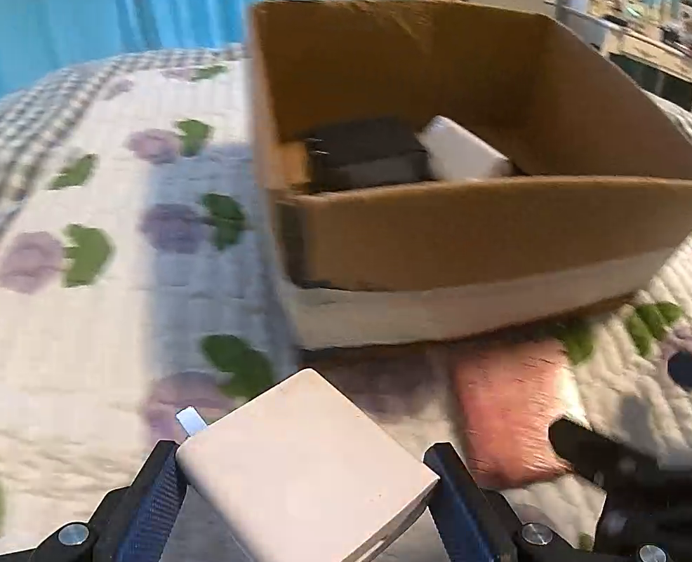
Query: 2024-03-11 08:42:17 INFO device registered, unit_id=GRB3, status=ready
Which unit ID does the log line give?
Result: GRB3
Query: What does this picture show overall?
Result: An open cardboard box with a few items inside sits on a quilt, with a reddish packet beside it and a black gripper in the foreground.
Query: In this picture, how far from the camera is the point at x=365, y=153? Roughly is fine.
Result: It's roughly 23 cm from the lens.
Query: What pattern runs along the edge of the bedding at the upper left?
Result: A grey and white check
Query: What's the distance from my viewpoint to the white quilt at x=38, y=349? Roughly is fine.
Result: The camera is 14 cm from the white quilt at x=38, y=349.
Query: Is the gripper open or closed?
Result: Its jaws are partly open, closed around a pale boxy object.
